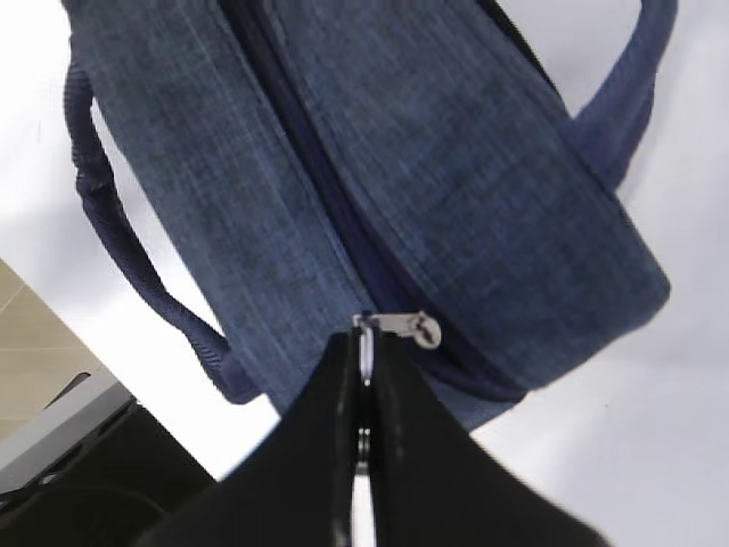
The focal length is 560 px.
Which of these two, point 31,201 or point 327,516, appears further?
point 31,201

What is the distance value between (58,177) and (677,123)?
1.249 ft

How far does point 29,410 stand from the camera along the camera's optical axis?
1.330 meters

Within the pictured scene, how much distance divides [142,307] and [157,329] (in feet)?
0.058

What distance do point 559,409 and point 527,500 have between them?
26.2 cm

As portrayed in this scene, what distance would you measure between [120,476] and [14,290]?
2.609 feet

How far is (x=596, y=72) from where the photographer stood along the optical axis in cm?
33.0

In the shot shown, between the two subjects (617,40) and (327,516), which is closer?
(327,516)

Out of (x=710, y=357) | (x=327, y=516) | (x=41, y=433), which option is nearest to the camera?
(x=327, y=516)

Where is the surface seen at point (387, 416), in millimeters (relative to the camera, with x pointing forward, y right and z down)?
(85, 3, 25)

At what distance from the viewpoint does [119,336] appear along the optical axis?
0.367m

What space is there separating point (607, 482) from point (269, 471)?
28.7 centimetres

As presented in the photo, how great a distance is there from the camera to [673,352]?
11.88 inches

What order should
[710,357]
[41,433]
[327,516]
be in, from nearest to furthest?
[327,516] → [710,357] → [41,433]

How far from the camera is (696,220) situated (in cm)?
30.7

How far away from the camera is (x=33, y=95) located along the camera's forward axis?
0.375 meters

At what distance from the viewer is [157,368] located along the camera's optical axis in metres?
0.364

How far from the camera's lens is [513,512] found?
0.061 metres

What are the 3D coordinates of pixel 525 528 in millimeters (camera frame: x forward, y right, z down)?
(57, 16, 28)

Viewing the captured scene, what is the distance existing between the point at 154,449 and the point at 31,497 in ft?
0.511

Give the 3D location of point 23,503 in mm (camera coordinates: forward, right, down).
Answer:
(693, -424, 308)

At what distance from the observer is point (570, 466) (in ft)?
0.997
